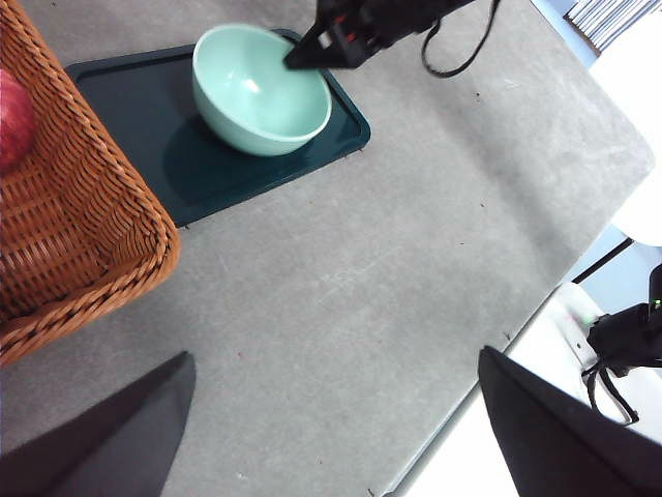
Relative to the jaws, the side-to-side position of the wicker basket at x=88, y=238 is 176 millimetres left.
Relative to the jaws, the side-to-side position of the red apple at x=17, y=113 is 194 millimetres left.
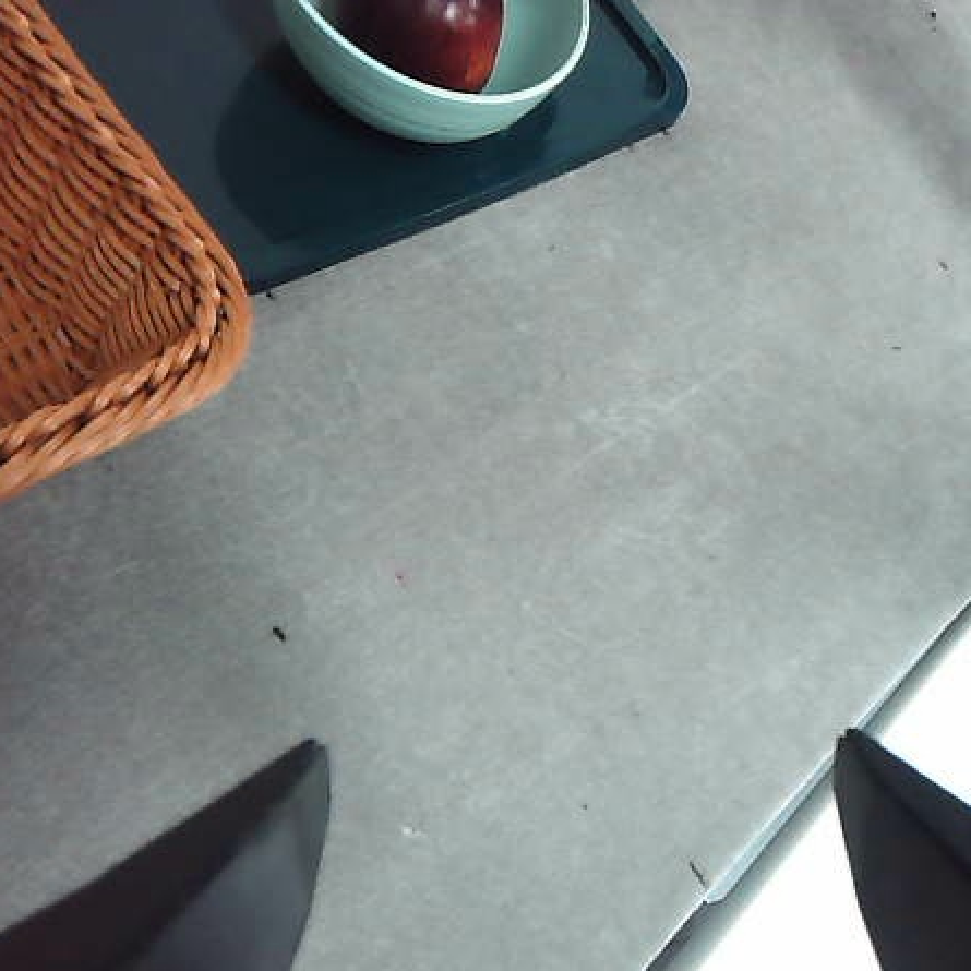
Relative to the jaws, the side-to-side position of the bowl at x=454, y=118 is 48 millimetres left.
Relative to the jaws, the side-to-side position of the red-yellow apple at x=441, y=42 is 53 millimetres left.
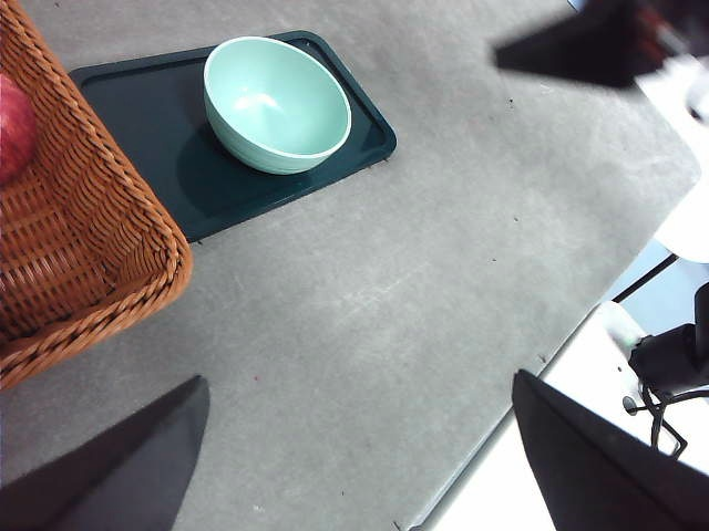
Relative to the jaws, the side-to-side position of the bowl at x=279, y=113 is 77 millimetres left.
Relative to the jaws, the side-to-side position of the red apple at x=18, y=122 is 194 millimetres left.
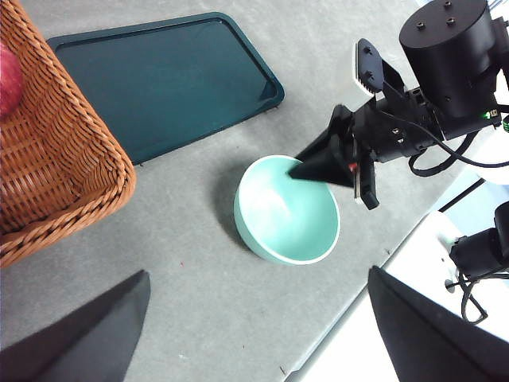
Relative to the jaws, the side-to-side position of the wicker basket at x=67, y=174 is 174 millimetres left.
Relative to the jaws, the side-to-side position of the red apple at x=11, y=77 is 194 millimetres left.
